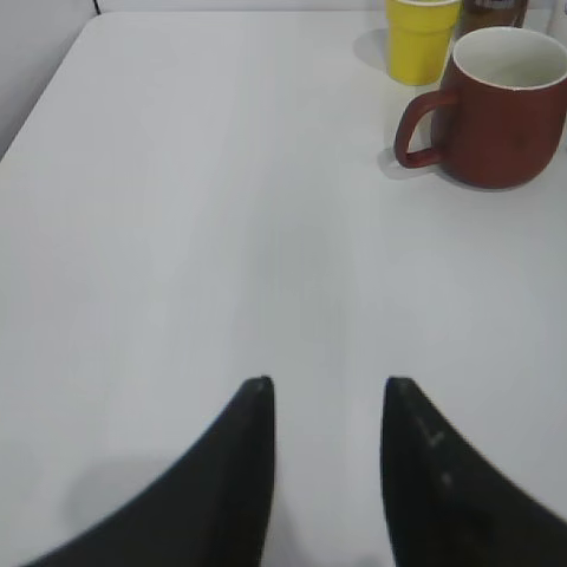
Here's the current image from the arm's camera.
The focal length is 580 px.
Hit the red cup at <497, 124> from its left side, as seen in the image: would it move toward the picture's middle? Answer: no
To push the red cup at <497, 124> off the nearer of the photo's left and right edges, which side of it do I poke, left or right? Answer: left
Should a planner that only sees the right half of the picture be able to grasp the yellow paper cup at <422, 26>? Answer: yes
